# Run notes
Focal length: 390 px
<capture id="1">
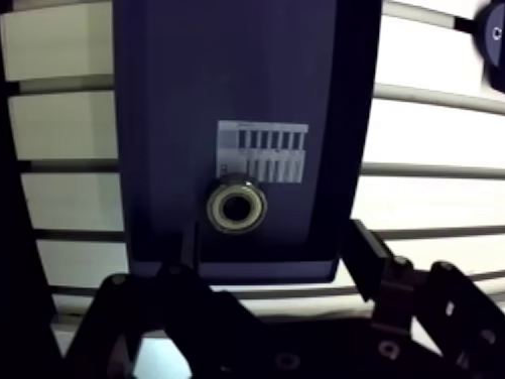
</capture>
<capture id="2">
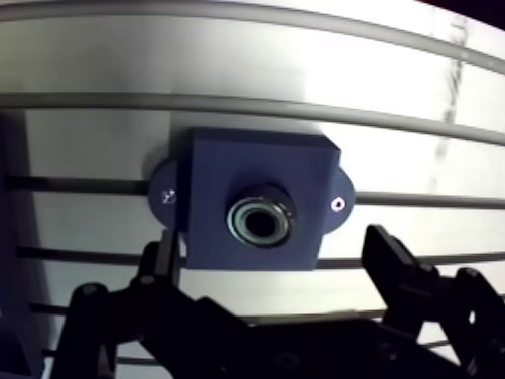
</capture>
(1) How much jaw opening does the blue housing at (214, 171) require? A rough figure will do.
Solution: 77 millimetres
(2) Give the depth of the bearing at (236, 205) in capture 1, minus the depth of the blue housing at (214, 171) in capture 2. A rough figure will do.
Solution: 35 millimetres
